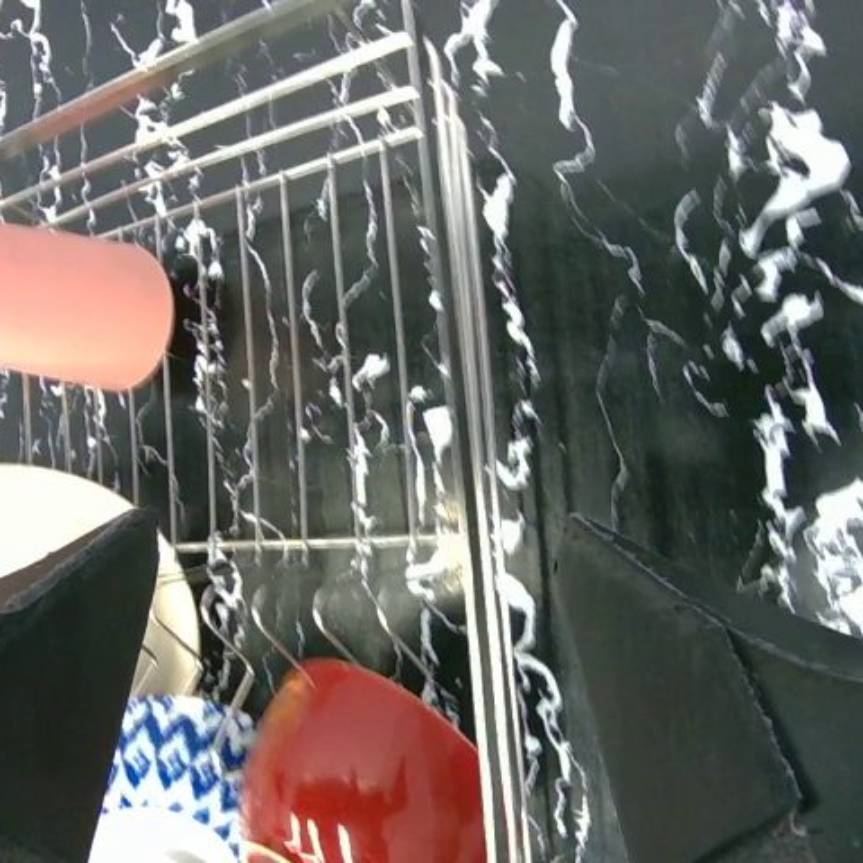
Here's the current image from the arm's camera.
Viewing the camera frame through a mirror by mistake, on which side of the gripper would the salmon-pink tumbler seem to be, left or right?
right

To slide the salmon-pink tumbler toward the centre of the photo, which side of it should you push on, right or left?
left

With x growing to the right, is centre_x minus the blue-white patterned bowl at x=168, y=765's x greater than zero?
yes

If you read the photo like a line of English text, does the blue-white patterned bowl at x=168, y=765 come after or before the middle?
before

